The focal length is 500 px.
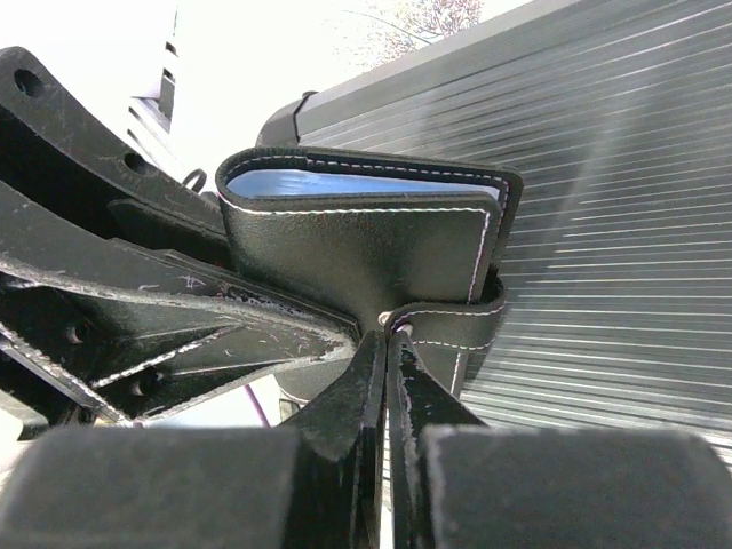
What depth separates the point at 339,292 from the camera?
5.59 inches

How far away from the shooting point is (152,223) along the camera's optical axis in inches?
5.89

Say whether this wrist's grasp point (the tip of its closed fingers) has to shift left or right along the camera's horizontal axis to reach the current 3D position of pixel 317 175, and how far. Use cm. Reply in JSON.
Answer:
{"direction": "left", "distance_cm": 1.9}

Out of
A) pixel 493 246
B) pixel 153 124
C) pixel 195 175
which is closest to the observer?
pixel 493 246

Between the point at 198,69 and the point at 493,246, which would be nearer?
the point at 493,246

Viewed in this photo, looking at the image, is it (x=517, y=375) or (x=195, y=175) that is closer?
(x=517, y=375)

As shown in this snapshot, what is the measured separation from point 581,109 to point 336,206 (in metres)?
0.085

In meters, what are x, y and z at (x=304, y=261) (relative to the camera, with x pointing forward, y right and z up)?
(0.133, -0.016, 0.003)

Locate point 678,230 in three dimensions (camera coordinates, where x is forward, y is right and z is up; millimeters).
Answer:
(132, 87, 12)

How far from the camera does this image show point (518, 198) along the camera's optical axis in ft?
0.418

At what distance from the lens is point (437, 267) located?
0.130 meters

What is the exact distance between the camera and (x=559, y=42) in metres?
0.150

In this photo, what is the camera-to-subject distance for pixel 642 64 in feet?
0.439

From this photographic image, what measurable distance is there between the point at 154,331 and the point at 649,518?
0.485 ft

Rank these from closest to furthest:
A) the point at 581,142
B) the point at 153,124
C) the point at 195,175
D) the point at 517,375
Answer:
the point at 581,142 < the point at 517,375 < the point at 195,175 < the point at 153,124

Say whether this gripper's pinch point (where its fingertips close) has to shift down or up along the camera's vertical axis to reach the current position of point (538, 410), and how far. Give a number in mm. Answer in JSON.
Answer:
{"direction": "down", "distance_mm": 28}

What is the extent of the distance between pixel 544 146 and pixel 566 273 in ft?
0.137

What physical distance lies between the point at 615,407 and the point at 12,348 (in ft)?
0.574

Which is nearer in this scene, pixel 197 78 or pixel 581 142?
pixel 581 142

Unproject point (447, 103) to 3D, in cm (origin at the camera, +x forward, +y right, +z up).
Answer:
(18.2, 3.0, 6.3)

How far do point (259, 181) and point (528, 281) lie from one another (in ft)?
0.315

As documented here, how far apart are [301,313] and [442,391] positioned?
0.204 feet

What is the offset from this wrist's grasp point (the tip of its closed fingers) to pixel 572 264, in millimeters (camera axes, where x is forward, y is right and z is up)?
(7, 60, 23)

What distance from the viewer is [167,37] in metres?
0.571

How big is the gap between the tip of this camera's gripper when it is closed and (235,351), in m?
0.049

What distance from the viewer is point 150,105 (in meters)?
0.619

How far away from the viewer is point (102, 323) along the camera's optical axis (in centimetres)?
15.1
